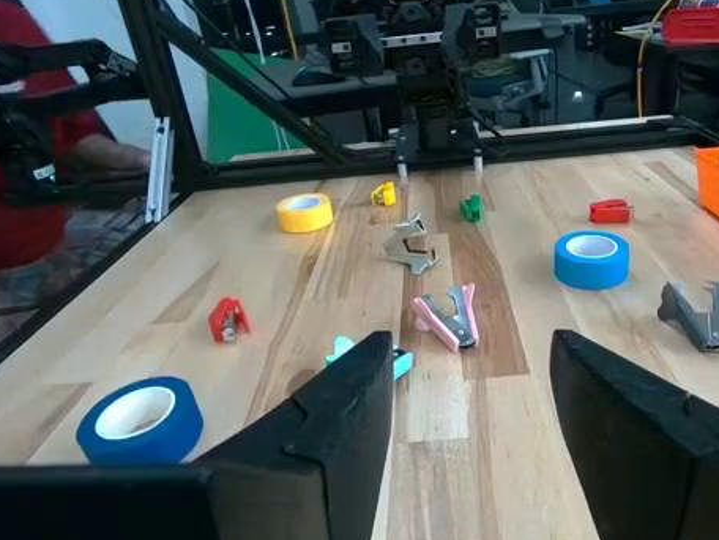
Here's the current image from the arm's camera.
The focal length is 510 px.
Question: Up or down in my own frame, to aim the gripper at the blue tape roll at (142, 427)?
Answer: down

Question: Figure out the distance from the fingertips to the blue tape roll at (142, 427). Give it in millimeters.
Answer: 271 millimeters

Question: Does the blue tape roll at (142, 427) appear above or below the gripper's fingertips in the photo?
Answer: below

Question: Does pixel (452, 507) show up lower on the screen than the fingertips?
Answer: yes

